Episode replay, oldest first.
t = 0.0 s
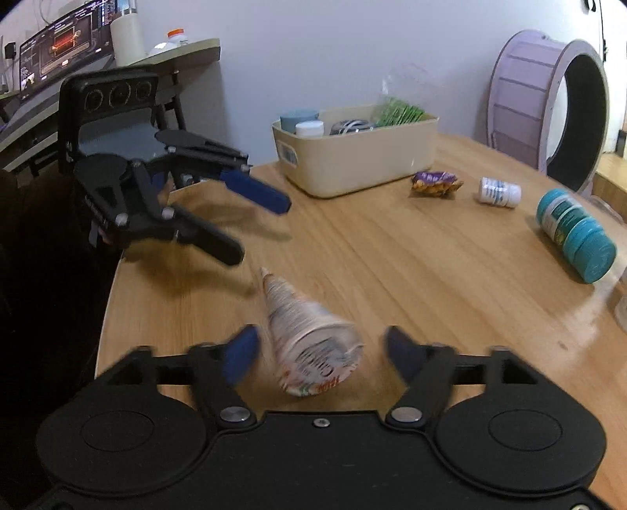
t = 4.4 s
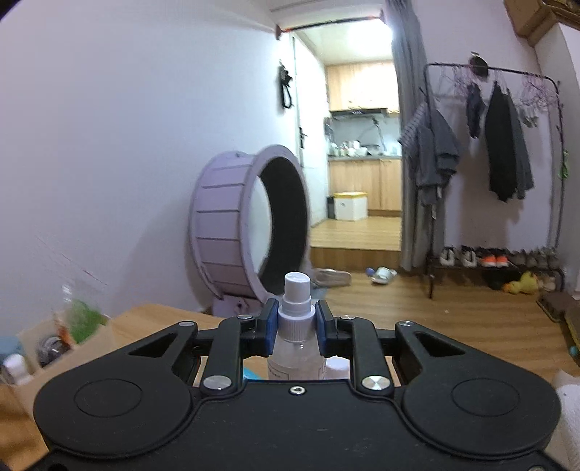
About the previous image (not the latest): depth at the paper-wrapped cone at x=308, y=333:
123 millimeters
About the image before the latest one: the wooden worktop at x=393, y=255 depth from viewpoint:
234 millimeters
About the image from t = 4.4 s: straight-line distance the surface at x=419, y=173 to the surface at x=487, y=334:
987 millimeters
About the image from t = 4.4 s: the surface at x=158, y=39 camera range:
890 millimeters
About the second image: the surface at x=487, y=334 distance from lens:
1033 millimeters
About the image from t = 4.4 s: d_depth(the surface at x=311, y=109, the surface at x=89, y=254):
2062 millimeters
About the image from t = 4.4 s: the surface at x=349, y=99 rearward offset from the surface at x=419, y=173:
1899 millimeters
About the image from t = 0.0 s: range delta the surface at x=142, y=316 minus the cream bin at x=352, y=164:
-92 millimeters
